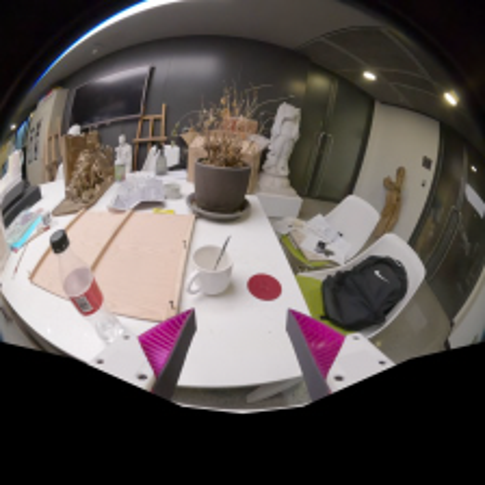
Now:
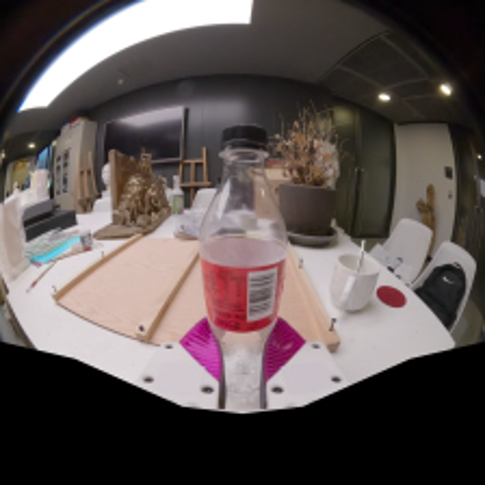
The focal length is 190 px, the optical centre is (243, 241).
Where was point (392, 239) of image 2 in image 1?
[336, 212]
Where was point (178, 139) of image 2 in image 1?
[140, 97]
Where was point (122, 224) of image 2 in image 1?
[71, 200]
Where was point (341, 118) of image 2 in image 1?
[316, 83]
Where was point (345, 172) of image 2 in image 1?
[310, 134]
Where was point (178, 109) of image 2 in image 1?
[144, 68]
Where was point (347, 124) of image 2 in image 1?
[322, 90]
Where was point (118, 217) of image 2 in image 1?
[69, 193]
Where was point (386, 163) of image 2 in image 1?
[358, 134]
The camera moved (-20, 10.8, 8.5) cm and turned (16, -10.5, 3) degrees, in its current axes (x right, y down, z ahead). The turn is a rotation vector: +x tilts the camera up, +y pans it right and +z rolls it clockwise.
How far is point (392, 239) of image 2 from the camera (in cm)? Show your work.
In image 1: (336, 212)
Lens distortion: too large to triangulate
Depth by eye ≈ 112.8 cm
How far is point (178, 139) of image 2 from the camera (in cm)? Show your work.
In image 1: (140, 97)
Lens distortion: too large to triangulate
Depth by eye ≈ 227.7 cm
